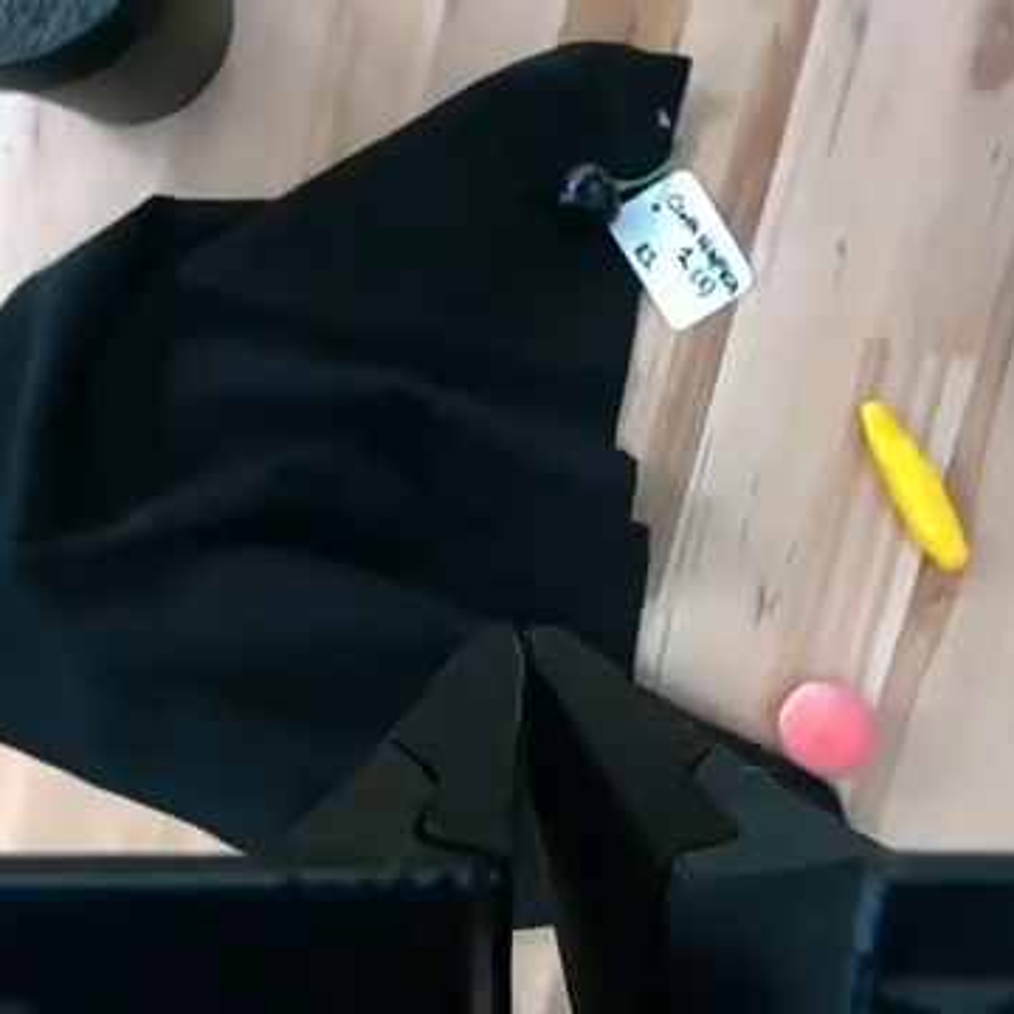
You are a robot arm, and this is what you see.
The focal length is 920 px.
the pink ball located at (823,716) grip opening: 0.033 metres
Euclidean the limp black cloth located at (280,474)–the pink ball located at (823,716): 0.211 metres
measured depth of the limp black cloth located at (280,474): 0.319 metres
